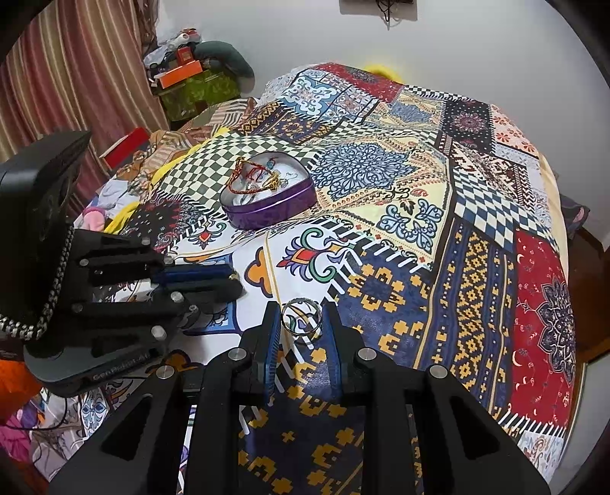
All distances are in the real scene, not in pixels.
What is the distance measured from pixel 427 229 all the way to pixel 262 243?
0.140 m

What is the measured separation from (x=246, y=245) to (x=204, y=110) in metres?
1.201

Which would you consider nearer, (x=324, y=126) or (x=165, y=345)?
(x=165, y=345)

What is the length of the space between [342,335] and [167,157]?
912 millimetres

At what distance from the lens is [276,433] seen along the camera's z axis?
0.088 m

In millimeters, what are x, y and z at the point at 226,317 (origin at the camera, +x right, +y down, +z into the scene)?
(-47, 44, 148)

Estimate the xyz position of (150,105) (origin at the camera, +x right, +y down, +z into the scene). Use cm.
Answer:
(-110.0, -109.8, 126.3)

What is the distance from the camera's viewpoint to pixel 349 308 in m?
0.141

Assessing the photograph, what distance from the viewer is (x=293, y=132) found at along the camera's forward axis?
0.417 metres

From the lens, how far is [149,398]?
5.3 cm

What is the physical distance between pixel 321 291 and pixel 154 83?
6.090ft

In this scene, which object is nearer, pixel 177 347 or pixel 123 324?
pixel 123 324

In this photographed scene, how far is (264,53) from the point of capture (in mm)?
1151

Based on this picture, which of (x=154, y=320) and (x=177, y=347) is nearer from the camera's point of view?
(x=154, y=320)

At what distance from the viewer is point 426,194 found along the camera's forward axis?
0.192 metres

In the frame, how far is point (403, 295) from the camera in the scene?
15.0cm

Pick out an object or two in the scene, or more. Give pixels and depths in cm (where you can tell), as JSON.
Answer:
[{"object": "patchwork bedspread", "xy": [439, 236], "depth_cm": 17.7}, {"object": "silver ring", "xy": [302, 320]}]

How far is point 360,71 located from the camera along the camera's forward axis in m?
0.565
